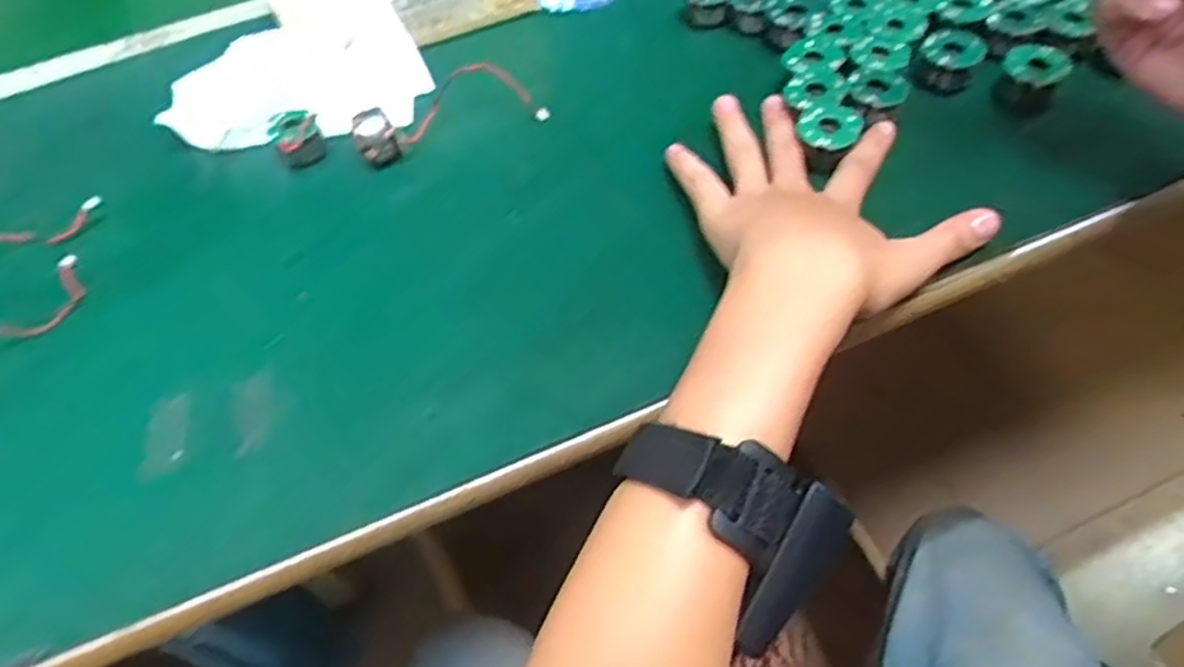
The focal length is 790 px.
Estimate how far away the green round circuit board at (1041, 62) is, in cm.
42.2
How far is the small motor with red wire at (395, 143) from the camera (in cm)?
43.9
